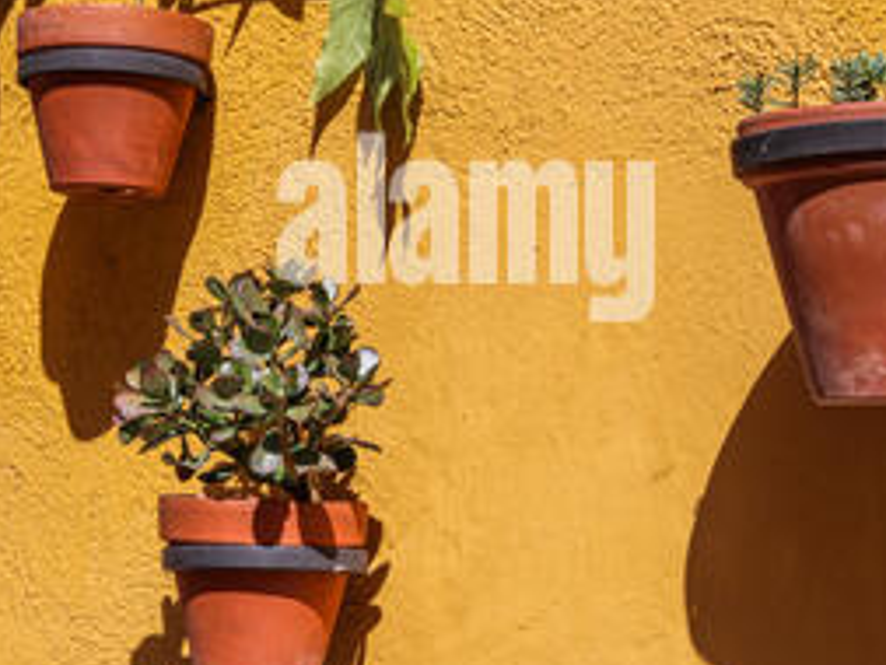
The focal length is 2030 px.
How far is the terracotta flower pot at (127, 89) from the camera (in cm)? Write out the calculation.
Opposite edges: (18, 81), (212, 81)
Real size ≈ 24.3 cm
Size in pixels = 212 - 18 = 194 px
Distance from the camera = focal length * real size / size in pixels = 2030 * 24.3 / 194 = 254.3 cm
